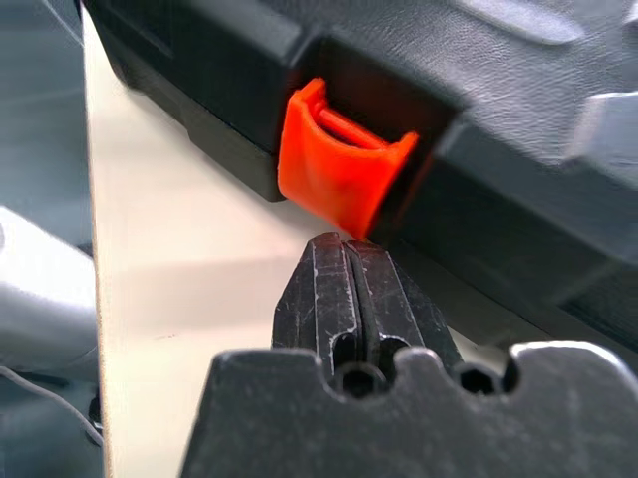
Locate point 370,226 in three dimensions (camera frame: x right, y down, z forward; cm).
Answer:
(1.4, -0.2, 9.8)

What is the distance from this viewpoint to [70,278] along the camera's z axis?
0.32 metres

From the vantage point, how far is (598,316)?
0.08 m

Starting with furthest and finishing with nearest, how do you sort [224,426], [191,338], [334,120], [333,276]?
[191,338] > [334,120] > [333,276] > [224,426]

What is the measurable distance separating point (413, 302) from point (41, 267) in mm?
327

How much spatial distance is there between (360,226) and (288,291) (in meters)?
0.03

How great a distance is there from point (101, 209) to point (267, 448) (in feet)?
0.45

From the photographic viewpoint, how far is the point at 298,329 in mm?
64

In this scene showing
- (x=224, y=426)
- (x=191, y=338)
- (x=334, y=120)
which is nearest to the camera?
(x=224, y=426)

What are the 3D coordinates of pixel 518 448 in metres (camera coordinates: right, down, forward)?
(0.023, 0.024, 0.042)

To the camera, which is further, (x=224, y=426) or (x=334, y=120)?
(x=334, y=120)

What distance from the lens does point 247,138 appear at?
0.12 meters

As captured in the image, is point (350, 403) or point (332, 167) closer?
point (350, 403)

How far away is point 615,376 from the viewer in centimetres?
4.9

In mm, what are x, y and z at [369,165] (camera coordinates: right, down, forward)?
(13, -15, 89)

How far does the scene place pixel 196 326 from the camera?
13.1 centimetres

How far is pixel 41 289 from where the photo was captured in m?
0.30

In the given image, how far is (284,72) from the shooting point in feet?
0.30

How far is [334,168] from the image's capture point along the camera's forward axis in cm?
9.0

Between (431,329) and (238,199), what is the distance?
0.365 ft

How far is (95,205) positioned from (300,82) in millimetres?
104

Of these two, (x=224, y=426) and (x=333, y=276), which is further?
(x=333, y=276)
